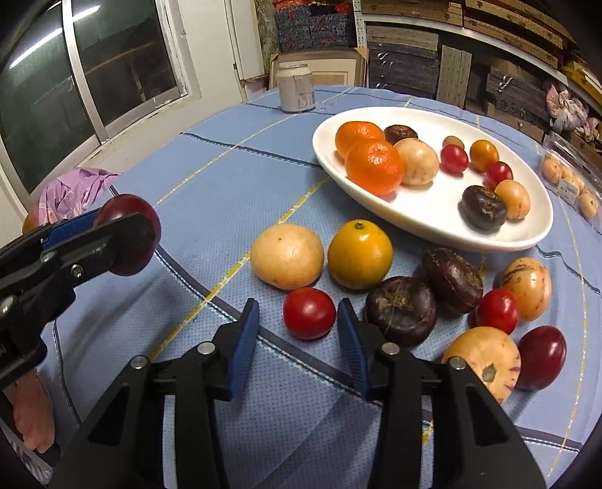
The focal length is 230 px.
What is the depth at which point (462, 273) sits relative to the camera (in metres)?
0.10

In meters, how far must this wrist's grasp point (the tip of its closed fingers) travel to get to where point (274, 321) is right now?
0.02

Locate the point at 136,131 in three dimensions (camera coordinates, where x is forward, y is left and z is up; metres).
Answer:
(0.872, 0.836, 0.602)

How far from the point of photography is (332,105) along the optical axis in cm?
37.3

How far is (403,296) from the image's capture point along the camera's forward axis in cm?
10.6

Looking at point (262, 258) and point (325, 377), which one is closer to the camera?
point (325, 377)

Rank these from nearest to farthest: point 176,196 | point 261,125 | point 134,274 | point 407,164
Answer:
1. point 134,274
2. point 407,164
3. point 176,196
4. point 261,125

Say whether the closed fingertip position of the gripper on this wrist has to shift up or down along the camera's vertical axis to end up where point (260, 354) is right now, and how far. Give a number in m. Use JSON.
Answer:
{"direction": "down", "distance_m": 0.023}

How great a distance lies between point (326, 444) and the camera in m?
0.08

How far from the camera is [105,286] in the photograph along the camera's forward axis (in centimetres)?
16.2

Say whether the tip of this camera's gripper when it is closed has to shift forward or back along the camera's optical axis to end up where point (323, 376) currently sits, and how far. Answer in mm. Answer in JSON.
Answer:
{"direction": "back", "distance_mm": 23}

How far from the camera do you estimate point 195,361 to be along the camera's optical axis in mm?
69

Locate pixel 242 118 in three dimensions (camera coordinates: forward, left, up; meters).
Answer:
(0.371, 0.101, 0.238)

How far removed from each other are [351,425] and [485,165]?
0.26m

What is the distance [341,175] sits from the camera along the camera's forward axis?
14.7 centimetres

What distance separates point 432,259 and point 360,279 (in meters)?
0.04

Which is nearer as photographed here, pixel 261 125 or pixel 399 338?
pixel 399 338

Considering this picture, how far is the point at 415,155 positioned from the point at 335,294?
128 millimetres

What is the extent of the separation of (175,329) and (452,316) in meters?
0.18

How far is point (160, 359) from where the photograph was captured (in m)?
0.12

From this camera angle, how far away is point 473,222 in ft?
0.45

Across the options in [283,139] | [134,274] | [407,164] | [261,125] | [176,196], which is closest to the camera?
[134,274]

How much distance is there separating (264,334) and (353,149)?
0.14 meters

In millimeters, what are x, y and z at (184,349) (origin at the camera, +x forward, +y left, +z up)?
(122, 70, -64)

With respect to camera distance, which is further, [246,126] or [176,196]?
[246,126]

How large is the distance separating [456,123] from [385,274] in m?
0.28

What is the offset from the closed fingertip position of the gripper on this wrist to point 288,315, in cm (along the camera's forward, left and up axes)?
(-1.8, 0.5, 0.3)
